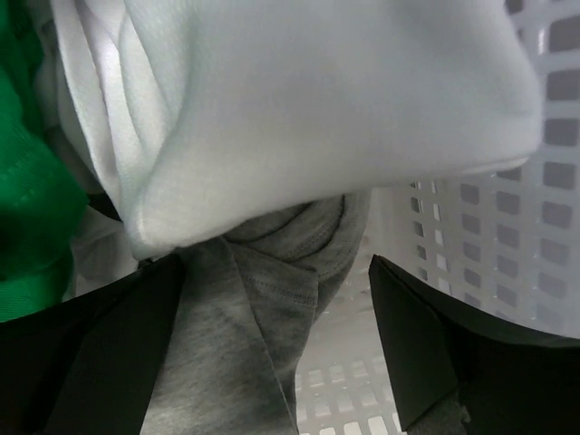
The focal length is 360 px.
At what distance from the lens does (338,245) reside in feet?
0.45

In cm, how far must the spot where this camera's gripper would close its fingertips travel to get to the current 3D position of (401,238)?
5.5

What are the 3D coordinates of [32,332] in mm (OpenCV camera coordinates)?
(-49, 21, 67)

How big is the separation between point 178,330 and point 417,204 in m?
0.10

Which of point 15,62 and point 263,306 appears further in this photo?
point 263,306

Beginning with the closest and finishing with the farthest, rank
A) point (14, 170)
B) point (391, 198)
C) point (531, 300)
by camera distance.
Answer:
point (14, 170) < point (531, 300) < point (391, 198)

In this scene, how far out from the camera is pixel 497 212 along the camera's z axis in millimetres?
102

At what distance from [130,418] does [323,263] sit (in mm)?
80

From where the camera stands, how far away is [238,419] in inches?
5.06

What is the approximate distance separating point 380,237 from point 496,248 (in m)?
0.06

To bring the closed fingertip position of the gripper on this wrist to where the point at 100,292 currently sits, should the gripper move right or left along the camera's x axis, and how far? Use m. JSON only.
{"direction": "left", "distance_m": 0.047}

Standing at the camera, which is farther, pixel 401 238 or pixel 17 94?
pixel 401 238

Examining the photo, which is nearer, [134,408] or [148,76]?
[148,76]

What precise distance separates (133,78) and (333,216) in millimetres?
81

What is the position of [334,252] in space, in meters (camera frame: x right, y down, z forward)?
(0.017, 0.011, 0.137)

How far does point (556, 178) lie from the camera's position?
3.31 inches

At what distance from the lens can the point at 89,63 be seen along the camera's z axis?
86 mm

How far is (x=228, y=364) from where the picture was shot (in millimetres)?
129

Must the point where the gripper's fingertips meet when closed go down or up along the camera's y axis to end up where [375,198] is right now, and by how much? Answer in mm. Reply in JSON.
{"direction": "up", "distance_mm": 28}

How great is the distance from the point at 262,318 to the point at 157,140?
78 millimetres

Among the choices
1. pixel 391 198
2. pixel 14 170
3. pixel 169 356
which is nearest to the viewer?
pixel 14 170

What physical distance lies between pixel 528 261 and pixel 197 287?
107mm

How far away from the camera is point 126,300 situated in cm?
9.8

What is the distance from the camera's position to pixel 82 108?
0.284 feet

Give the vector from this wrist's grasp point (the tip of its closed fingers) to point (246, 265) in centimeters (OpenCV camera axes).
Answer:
(-0.9, -0.1, -2.0)

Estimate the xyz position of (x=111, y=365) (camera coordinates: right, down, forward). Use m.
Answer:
(-0.046, 0.037, 0.091)

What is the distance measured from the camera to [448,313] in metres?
0.09
